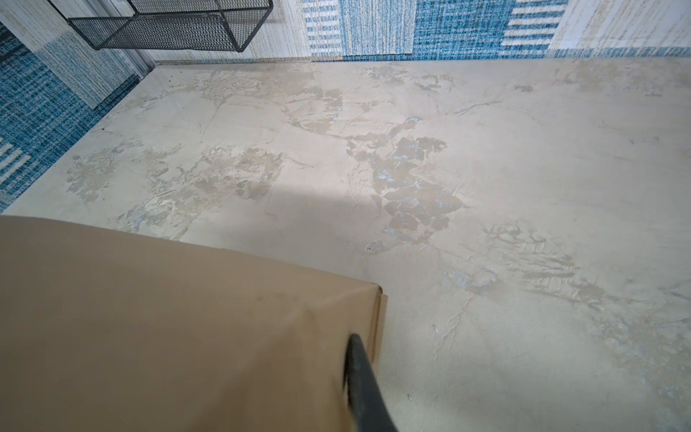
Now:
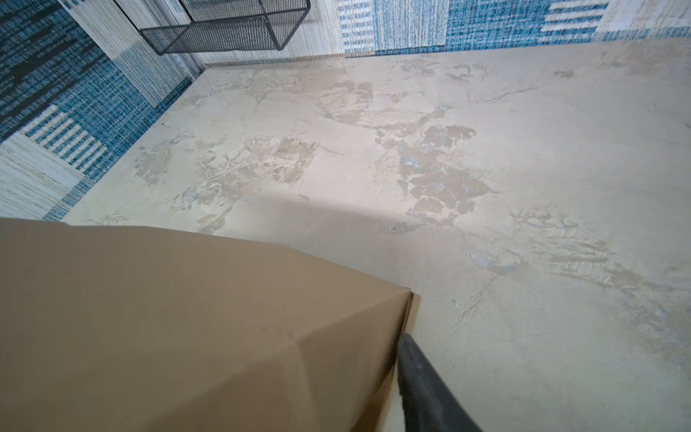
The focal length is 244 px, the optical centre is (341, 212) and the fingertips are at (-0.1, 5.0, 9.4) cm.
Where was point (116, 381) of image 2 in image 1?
out of view
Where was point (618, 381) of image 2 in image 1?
[591, 399]
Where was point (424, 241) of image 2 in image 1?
[400, 261]
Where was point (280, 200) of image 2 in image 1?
[245, 218]
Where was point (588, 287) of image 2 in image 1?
[559, 303]
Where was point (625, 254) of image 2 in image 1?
[589, 268]
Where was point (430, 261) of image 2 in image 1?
[409, 282]
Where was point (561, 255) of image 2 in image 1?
[533, 272]
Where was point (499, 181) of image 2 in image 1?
[471, 195]
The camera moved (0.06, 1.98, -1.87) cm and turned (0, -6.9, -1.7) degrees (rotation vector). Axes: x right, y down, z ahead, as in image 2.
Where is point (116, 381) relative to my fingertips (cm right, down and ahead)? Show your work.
In image 1: out of view, so can't triangulate
Depth ≈ 4.4 cm
Right of the camera ≈ -4.1 cm
Down from the camera ≈ 2.9 cm
Offset = (right, down, depth) - fingertips = (-4.1, 2.9, 4.4) - (-0.1, 5.0, 9.4) = (-4.0, -2.1, -5.0) cm
Between the fingers? no
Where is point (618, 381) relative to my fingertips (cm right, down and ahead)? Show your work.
In image 1: (591, 399)
Lens distortion: small
Corrected for the turn = (591, 399) rotated by (0, 6.9, 1.7) degrees = (653, 436)
Shift in y = 436 - 381 = 55 px
Pixels from centre = 436 - 212 = 224 px
Depth = (focal length · move down - pixels from centre · move ahead) / shift = (244 · 1.98 - 224 · (-1.87)) / 55 = (483.12 - (-418.88)) / 55 = 902 / 55 = 16.4 cm
Right of the camera ≈ 18.7 cm
Down from the camera ≈ 10.6 cm
Offset = (right, down, depth) - fingertips = (18.7, 10.6, 16.4) - (-0.1, 5.0, 9.4) = (18.8, 5.6, 7.0) cm
Between the fingers? no
